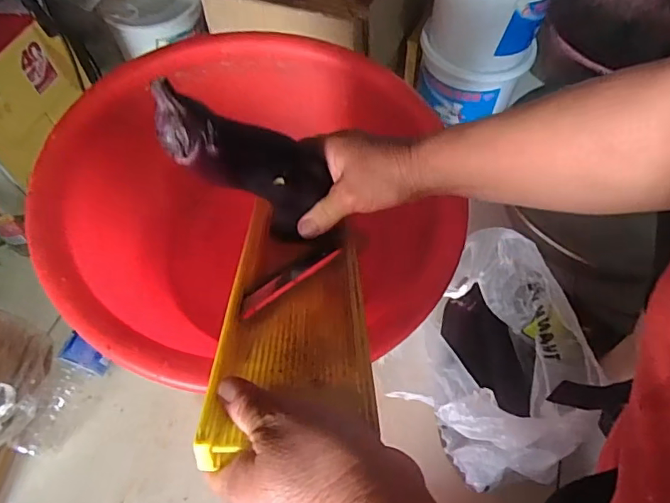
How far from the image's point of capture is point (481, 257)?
1.993 ft

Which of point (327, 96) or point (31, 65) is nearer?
point (327, 96)

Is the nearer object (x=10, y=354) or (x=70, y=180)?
(x=70, y=180)

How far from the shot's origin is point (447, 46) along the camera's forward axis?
77.7 cm

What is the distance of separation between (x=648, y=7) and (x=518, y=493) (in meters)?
1.005

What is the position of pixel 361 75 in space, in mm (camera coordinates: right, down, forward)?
(27, -181, 506)

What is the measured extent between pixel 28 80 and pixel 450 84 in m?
0.652

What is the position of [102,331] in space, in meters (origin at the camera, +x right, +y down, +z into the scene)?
(-0.165, 0.057, 0.348)

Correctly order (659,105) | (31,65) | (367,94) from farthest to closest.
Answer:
(31,65) → (367,94) → (659,105)

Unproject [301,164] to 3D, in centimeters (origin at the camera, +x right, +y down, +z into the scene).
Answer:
(-2.6, -6.9, 38.6)

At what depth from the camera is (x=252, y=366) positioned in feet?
1.017

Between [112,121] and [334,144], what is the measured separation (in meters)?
0.233

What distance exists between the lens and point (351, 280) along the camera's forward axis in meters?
0.396

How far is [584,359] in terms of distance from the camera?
52.2 cm

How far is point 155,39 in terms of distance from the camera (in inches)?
35.19

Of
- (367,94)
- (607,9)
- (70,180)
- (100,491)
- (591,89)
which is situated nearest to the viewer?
(591,89)

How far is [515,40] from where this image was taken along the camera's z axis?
74.6 cm

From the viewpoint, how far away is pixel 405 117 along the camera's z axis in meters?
0.507

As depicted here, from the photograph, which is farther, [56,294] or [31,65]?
[31,65]

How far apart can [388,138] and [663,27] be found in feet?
3.215

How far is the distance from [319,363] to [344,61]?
331mm

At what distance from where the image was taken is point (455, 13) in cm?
72.3

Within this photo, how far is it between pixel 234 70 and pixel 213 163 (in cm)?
23.1
